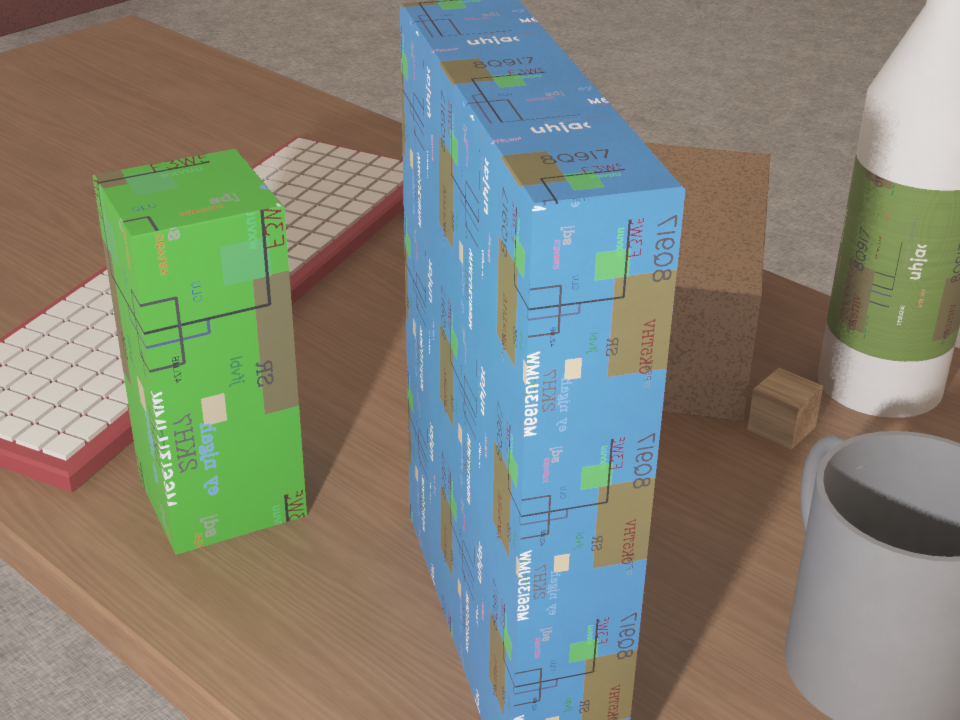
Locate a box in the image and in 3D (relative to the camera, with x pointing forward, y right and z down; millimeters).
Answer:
[206,343], at (656, -130, -8)

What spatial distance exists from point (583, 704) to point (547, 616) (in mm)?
56

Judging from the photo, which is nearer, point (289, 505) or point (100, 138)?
point (289, 505)

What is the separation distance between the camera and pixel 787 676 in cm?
64.7

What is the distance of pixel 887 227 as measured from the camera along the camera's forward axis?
0.763m

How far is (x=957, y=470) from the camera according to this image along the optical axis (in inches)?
24.80

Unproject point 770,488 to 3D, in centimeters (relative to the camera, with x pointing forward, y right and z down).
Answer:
(76.5, 16.1, 7.1)

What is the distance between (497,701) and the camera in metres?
0.583

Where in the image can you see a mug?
(873, 592)

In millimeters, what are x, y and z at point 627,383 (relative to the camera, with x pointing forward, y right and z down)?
(478, 51, 8)

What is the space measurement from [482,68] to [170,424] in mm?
254

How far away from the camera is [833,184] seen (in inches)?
111.46

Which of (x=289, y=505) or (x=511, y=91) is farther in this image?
(x=289, y=505)

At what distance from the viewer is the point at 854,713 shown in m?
0.616

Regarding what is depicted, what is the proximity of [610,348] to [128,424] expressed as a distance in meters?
0.403

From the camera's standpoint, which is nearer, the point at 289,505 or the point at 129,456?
the point at 289,505

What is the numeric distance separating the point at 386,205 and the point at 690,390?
1.016 ft

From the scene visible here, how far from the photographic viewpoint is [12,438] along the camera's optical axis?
2.522 feet

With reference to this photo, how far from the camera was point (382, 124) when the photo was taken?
1173 mm
